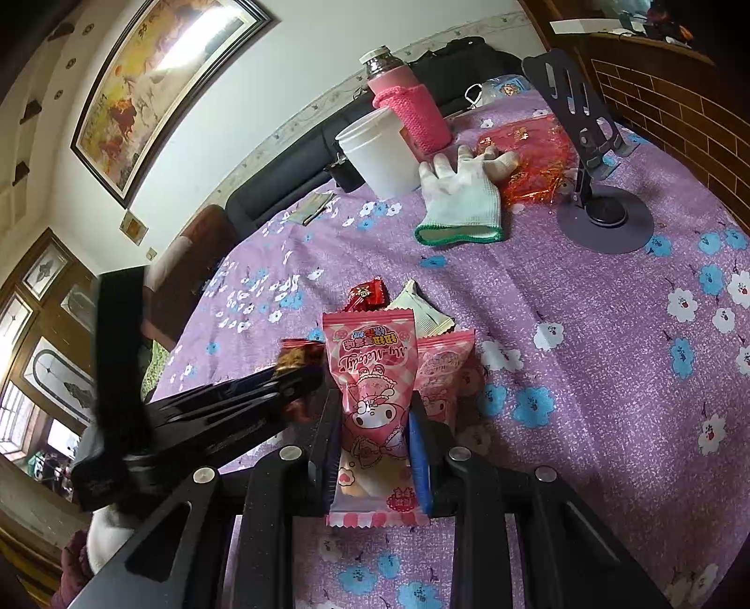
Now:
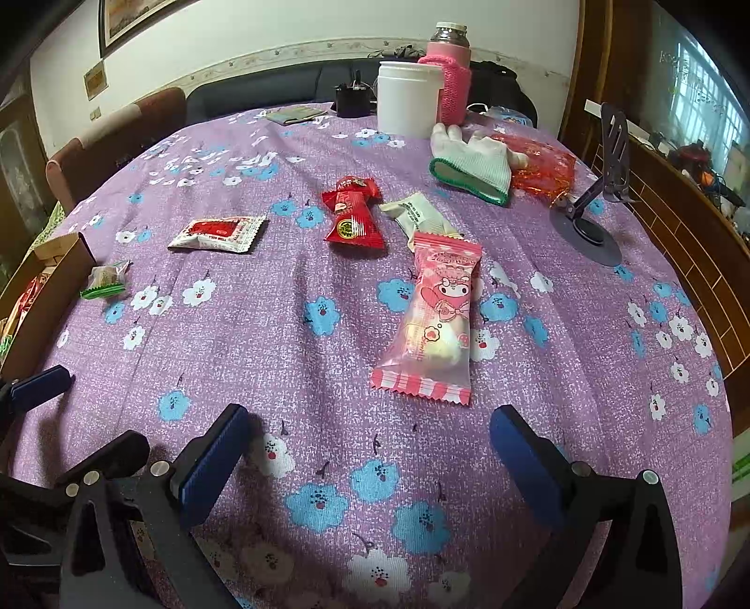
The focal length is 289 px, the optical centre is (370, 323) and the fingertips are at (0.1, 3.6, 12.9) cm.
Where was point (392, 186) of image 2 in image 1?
[391, 278]
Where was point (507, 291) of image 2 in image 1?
[497, 377]
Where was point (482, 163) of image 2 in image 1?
[466, 201]
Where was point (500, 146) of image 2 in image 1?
[477, 167]
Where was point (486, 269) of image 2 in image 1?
[477, 357]
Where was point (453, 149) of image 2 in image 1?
[438, 196]
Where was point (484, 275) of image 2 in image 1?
[477, 364]
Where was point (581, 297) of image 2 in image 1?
[601, 328]
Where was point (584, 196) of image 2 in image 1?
[579, 174]
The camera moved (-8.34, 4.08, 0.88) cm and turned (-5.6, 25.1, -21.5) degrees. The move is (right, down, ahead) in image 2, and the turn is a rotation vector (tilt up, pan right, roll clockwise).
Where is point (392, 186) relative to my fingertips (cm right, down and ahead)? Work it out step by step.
Same point in image 1: (391, 278)
Lens distortion: small
Corrected for the turn = (391, 278) rotated by (5.6, -25.1, 21.5) degrees = (284, 232)
Disparity in x = 284 − 392 = -108 px
Pixels from centre = 284 − 370 = -86 px
Depth = (focal length × move right − pixels from centre × move ahead) ÷ disparity = (289 × (-8.34) − (-86) × 0.88) ÷ (-108) = (-2410.26 − (-75.68)) ÷ (-108) = -2334.58 ÷ (-108) = 21.6 cm
Right of the camera ≈ 1.8 cm
Down from the camera ≈ -11.2 cm
From the fingertips = (right, down, depth) − fingertips = (1.8, -11.2, 21.6) − (0.1, 3.6, 12.9) = (1.7, -14.8, 8.7) cm
Would the fingertips close on that exact spot? no
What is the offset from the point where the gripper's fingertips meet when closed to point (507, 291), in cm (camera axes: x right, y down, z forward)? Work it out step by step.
Same point in image 1: (497, 377)
Lens distortion: small
Corrected for the turn = (497, 377) rotated by (5.6, -25.1, 21.5) degrees = (344, 362)
Disparity in x = 344 − 507 = -163 px
Pixels from centre = 344 − 370 = -26 px
Depth = (focal length × move right − pixels from centre × move ahead) ÷ disparity = (289 × (-8.34) − (-26) × 0.88) ÷ (-163) = (-2410.26 − (-22.88)) ÷ (-163) = -2387.38 ÷ (-163) = 14.6 cm
Right of the camera ≈ 7.5 cm
Down from the camera ≈ -1.8 cm
From the fingertips = (right, down, depth) − fingertips = (7.5, -1.8, 14.6) − (0.1, 3.6, 12.9) = (7.4, -5.4, 1.7) cm
Would the fingertips close on that exact spot? no
